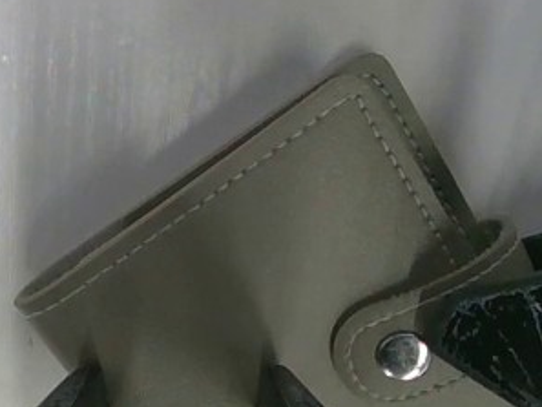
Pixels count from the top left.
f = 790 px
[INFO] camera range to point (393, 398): 0.153m.
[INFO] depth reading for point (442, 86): 0.160m.
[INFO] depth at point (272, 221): 0.143m.
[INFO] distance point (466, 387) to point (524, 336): 0.030m.
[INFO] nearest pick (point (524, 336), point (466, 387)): Point (524, 336).
